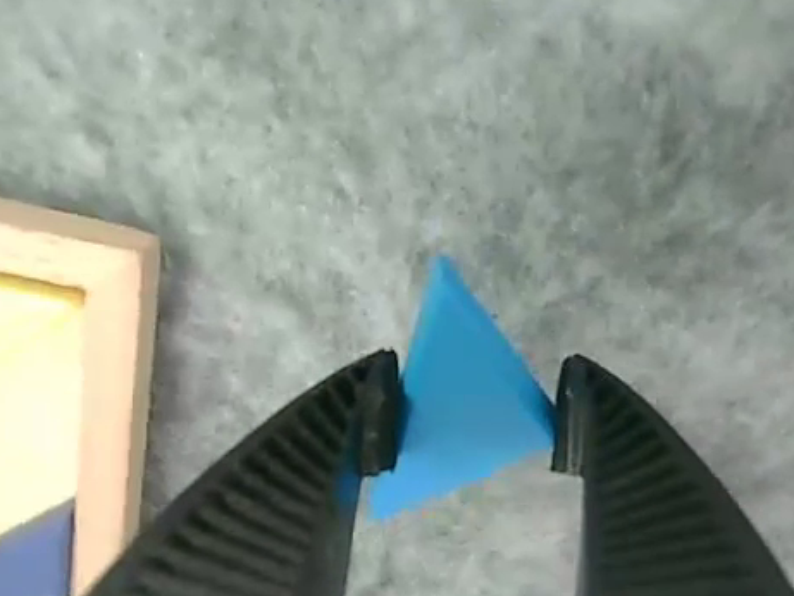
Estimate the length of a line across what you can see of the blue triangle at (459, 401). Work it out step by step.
Actual size: about 2.5 cm
Edge pixels: (401, 385), (554, 427)
Apparent size = sqrt((554 - 401)^2 + (427 - 385)^2) = 159 px
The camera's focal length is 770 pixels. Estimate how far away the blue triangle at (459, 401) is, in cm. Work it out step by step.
Depth = focal length * actual size / apparent size = 770 * 2.5 / 159 = 12.1 cm
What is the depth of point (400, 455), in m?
0.127
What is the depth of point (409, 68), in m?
0.132
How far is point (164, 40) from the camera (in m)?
0.131
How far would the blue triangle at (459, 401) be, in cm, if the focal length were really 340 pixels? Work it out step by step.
Depth = focal length * actual size / apparent size = 340 * 2.5 / 159 = 5.3 cm
